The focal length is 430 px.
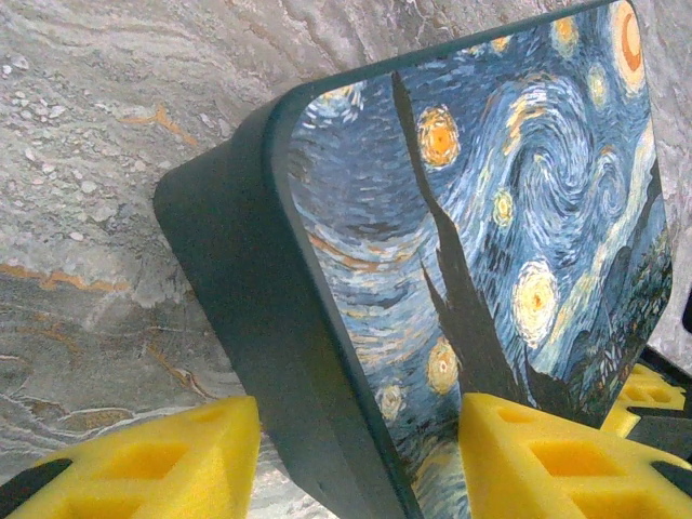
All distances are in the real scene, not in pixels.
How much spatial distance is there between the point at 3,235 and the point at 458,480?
0.396 ft

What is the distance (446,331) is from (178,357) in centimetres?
8.3

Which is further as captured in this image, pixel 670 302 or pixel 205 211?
pixel 670 302

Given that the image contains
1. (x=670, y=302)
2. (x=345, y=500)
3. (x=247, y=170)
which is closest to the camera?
(x=247, y=170)

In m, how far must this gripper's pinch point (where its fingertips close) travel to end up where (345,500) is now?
0.03

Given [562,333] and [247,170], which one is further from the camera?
[562,333]

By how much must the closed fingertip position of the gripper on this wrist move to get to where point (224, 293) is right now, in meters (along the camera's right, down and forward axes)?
(-0.033, -0.027, 0.014)

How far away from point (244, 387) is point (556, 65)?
0.442ft

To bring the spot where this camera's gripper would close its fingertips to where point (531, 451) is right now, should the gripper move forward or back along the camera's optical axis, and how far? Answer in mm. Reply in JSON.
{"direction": "back", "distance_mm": 27}

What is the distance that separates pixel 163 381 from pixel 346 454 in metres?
0.06

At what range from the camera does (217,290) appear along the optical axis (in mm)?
110

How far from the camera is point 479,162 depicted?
0.10 metres

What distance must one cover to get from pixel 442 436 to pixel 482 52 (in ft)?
0.28

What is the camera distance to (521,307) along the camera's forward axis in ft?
0.35

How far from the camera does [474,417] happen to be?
82mm

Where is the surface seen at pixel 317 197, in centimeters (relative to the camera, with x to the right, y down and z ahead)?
(-0.5, -1.0, 6.9)

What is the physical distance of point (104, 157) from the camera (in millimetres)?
115

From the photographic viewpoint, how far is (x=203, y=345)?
13.2 cm

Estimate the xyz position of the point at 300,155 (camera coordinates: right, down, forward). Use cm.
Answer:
(-0.8, -1.7, 6.7)

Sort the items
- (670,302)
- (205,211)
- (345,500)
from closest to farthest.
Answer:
(205,211) → (345,500) → (670,302)

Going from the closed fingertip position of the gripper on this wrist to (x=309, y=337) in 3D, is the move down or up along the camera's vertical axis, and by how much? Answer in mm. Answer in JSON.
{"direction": "up", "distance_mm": 21}

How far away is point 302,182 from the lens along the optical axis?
0.220ft

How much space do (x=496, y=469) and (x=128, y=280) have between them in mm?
104

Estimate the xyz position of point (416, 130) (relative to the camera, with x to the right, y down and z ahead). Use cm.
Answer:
(1.3, -2.5, 8.2)

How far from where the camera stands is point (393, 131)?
7.8cm

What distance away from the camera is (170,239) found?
12.2 centimetres
